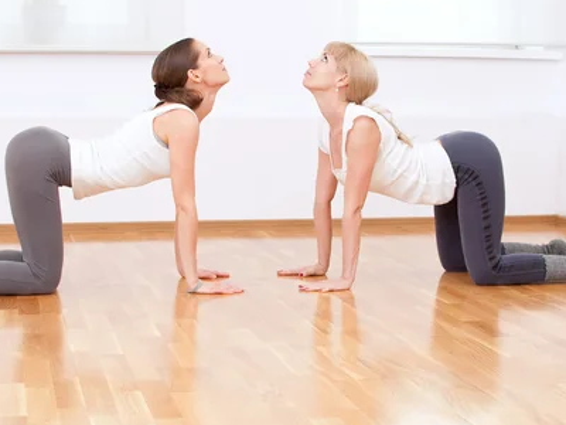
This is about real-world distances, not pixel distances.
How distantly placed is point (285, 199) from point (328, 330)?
277cm

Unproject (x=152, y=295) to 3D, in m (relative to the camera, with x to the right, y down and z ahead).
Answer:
(-0.46, 0.29, 4.21)

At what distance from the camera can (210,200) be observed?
245 inches

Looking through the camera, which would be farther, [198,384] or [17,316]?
[17,316]

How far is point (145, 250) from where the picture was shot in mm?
5421

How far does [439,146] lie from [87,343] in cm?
160

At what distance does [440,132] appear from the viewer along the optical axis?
6.48 m

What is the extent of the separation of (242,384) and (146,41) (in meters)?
3.47

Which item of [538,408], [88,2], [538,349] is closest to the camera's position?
[538,408]

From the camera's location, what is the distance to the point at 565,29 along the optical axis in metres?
6.56

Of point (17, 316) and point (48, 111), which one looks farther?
point (48, 111)

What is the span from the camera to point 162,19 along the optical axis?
240 inches

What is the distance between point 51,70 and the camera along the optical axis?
605cm

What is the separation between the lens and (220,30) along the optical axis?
20.4 ft

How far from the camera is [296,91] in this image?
20.8 ft

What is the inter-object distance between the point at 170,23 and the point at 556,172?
2256 millimetres

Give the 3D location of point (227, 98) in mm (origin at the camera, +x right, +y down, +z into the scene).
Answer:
(-290, -591, 6274)

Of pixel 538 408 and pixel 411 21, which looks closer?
pixel 538 408

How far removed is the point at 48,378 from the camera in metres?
2.96

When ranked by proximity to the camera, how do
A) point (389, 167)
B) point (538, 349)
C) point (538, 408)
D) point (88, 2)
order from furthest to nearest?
point (88, 2) > point (389, 167) > point (538, 349) > point (538, 408)

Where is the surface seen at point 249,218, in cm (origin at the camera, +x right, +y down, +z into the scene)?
(-17, 3, 629)

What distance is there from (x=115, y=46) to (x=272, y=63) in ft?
2.69

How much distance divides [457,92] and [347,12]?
776mm
